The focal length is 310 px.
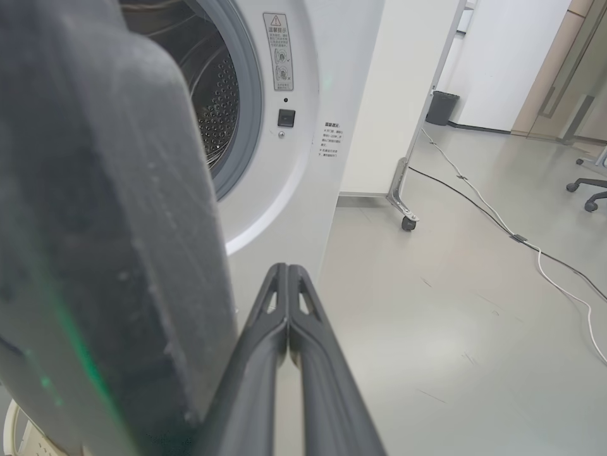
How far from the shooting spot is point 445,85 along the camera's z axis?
118.74 inches

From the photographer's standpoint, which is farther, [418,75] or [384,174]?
[384,174]

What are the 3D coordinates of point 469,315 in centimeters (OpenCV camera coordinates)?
(46.3, 24.4, 85.4)

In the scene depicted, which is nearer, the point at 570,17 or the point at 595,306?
the point at 595,306

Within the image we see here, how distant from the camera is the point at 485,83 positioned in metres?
3.009

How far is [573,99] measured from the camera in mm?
3161

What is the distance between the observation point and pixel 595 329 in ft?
2.970

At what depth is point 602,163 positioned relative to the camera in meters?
2.889

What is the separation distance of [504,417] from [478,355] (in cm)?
15.2

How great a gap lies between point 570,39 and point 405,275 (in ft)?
11.195

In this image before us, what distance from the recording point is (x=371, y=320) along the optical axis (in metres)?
0.775

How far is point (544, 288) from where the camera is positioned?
1.041 meters

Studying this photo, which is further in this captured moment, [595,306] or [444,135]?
[444,135]

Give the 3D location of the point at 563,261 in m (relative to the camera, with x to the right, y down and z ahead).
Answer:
(1.056, 0.135, 1.245)

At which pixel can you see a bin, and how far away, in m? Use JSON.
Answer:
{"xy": [442, 108], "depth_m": 3.103}

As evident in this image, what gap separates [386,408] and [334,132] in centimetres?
51.1

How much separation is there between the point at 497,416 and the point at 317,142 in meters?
0.644

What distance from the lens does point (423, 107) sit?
44.09 inches
